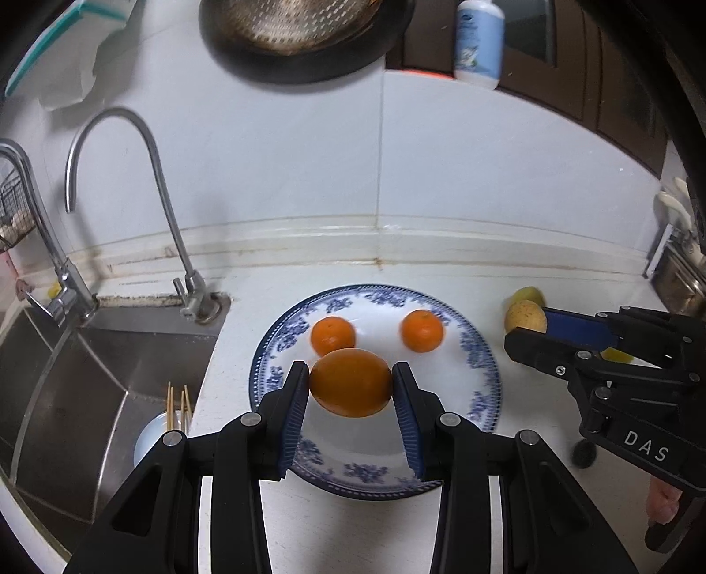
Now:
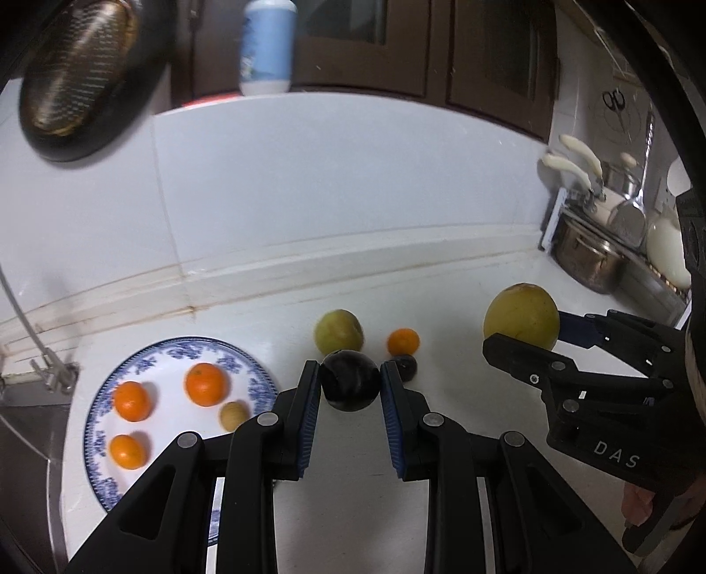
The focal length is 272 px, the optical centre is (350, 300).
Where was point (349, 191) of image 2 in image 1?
[532, 190]
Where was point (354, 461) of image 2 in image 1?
[541, 413]
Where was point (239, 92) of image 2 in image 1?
[453, 76]
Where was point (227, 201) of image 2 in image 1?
[441, 170]
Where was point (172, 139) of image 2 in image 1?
[402, 98]
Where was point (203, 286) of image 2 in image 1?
[397, 242]
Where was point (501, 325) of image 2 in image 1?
moved
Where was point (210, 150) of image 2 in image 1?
[437, 120]
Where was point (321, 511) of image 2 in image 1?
hidden
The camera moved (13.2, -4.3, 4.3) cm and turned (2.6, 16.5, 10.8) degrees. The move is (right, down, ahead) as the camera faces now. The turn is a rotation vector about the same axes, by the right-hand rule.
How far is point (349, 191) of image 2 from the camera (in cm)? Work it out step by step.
In image 1: (532, 190)
Lens distortion: too large to triangulate
Estimated depth ≈ 32.1 cm
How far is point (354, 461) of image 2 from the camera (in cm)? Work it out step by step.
In image 1: (541, 413)
Lens distortion: too large to triangulate
Estimated depth ≈ 19.0 cm
